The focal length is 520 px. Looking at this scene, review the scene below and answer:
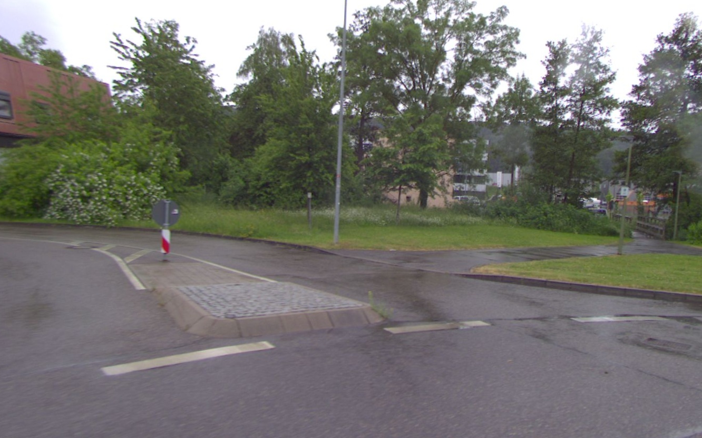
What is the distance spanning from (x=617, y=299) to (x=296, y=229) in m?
12.9

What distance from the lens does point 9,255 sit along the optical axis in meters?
12.0

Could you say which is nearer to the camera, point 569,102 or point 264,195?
point 264,195

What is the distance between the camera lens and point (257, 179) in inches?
1096

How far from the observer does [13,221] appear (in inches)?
807

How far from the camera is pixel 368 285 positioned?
9.66 metres

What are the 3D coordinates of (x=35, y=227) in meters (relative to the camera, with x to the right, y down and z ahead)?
(-11.25, 0.29, 19.08)

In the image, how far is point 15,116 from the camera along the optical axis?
28.2m

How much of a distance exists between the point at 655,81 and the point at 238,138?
33.0m

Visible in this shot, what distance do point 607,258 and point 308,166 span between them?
462 inches

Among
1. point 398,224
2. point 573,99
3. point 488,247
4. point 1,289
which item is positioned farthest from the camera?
point 573,99

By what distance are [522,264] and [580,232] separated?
56.8 feet

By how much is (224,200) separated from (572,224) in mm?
19742

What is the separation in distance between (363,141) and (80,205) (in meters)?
31.6

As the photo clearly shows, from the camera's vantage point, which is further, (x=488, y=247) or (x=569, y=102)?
(x=569, y=102)

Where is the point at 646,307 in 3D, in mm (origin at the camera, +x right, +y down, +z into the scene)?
(4791, 1378, 8323)

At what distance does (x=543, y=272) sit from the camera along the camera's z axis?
11.4m

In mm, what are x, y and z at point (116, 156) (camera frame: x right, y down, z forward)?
(-9713, -2526, 22060)

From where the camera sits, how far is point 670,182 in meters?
39.6

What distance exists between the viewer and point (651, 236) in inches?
1261

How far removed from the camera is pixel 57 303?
7.19m

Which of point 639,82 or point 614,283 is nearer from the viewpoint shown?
point 614,283

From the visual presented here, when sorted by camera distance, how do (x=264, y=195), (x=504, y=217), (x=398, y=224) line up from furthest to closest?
(x=504, y=217), (x=264, y=195), (x=398, y=224)
